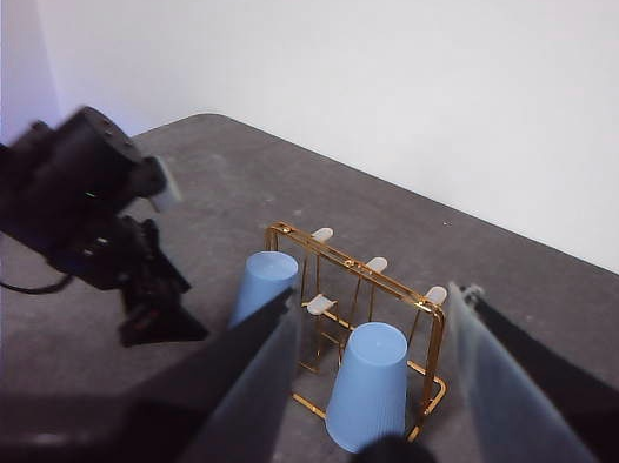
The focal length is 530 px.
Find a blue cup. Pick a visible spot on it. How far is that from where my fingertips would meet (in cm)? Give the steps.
Where the fingertips would meet: at (385, 300), depth ≈ 13.4 cm
Blue cup: at (367, 400), depth ≈ 48.6 cm
Forward = object depth - fingertip depth = 48.6 - 13.4 = 35.2 cm
Right of the fingertips ≈ -1.7 cm
Down from the fingertips ≈ 15.9 cm
Distance = √(forward² + right² + down²) = √(35.2² + (-1.7)² + 15.9²) = 38.7 cm
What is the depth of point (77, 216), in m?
0.419
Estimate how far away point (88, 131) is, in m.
0.405
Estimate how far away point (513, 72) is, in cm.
81.1
